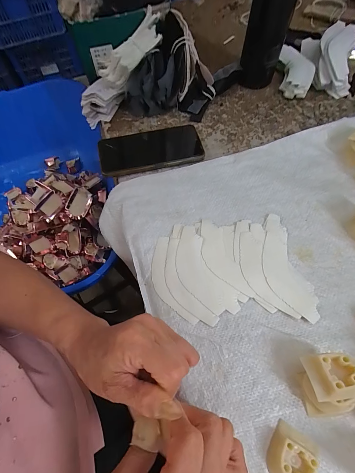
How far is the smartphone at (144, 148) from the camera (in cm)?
38.2
